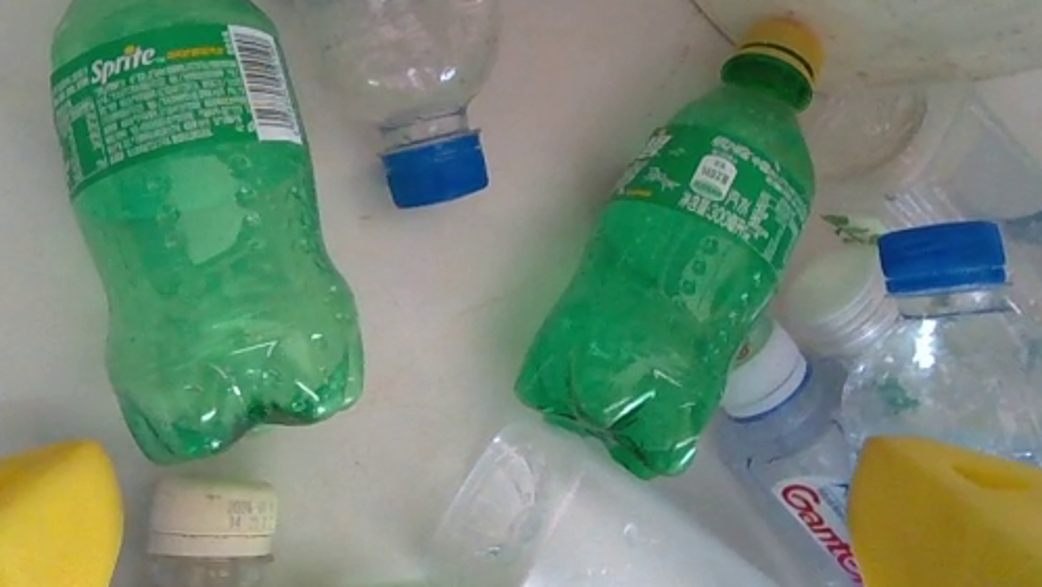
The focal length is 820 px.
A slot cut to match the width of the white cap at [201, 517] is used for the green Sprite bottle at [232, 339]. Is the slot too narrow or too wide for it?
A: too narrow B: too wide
A
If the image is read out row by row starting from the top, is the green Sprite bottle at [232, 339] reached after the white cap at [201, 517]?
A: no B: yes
A
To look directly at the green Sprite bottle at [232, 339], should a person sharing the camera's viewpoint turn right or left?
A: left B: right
A
